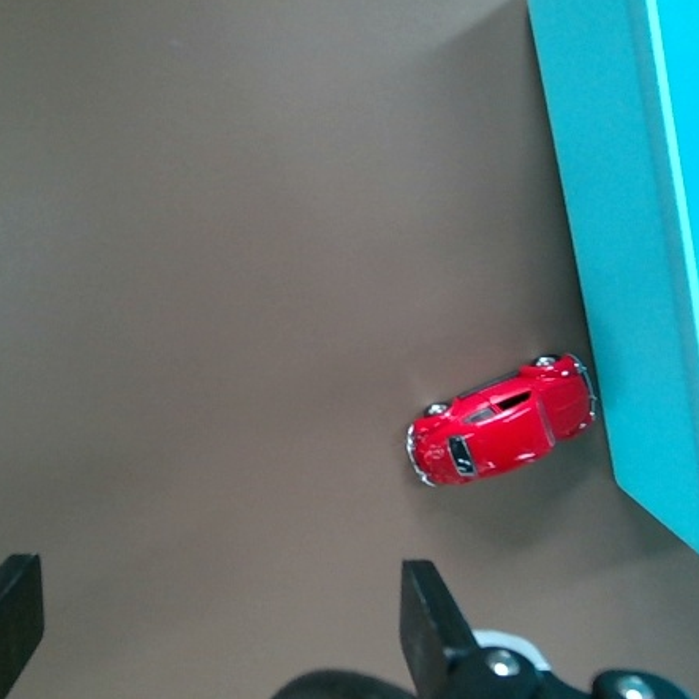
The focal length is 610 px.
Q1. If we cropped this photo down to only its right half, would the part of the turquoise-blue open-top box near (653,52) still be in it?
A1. yes

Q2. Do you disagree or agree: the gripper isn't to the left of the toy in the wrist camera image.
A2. disagree

